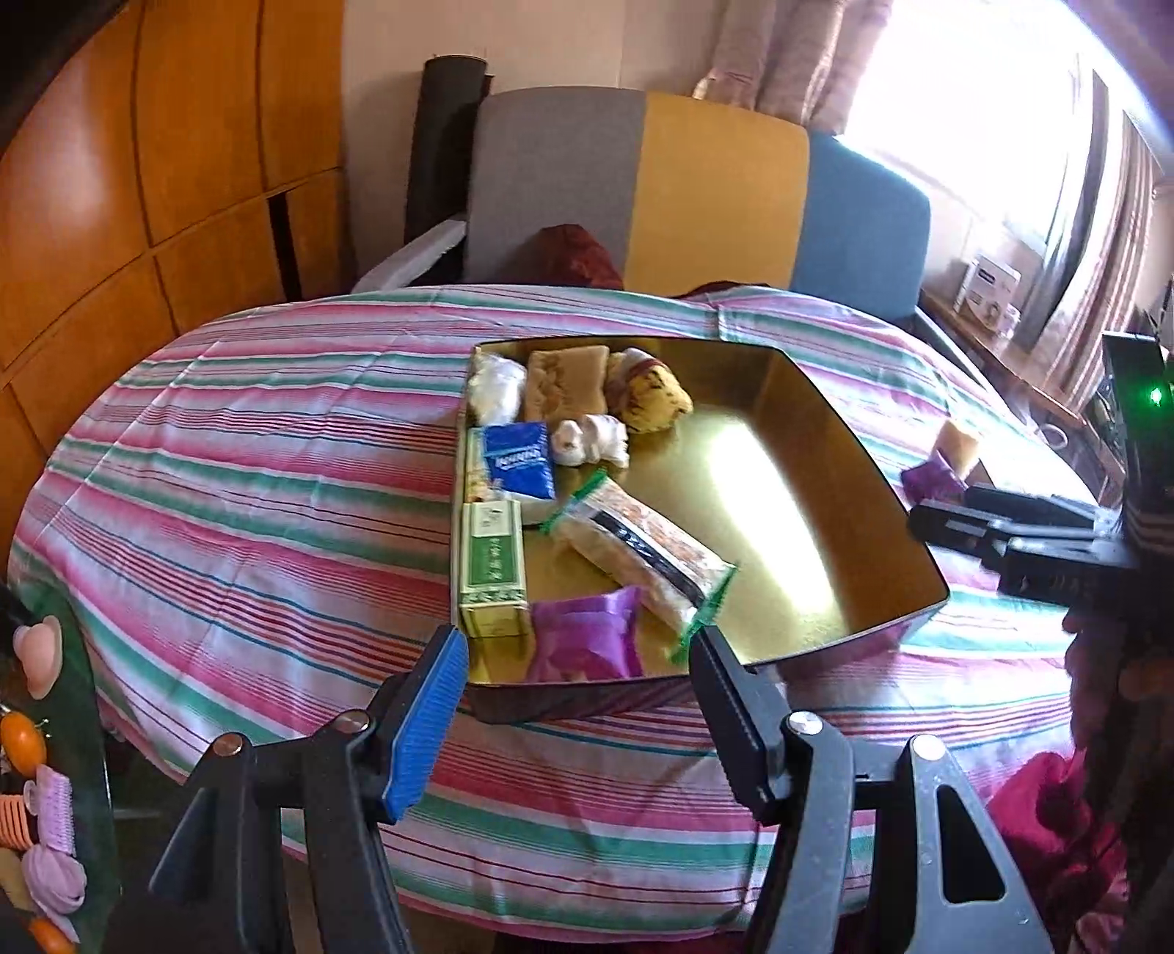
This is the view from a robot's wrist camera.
Advising a photographer using on-camera flash on two matching objects: which risks being overexposed, the purple packet at pixel x=588, y=643 or the yellow patterned pouch at pixel x=654, y=393? Format: JSON
Answer: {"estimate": "the purple packet"}
If the camera pans steadily, which direction, left or right, keeps the gold tray at pixel x=844, y=470 in view the longest? Format: JSON
Answer: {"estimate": "right"}
Suppose the robot wants the gold tray at pixel x=844, y=470 to leave its view as fast as possible. Should it rotate the camera left or right? Format: JSON
Answer: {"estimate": "left"}
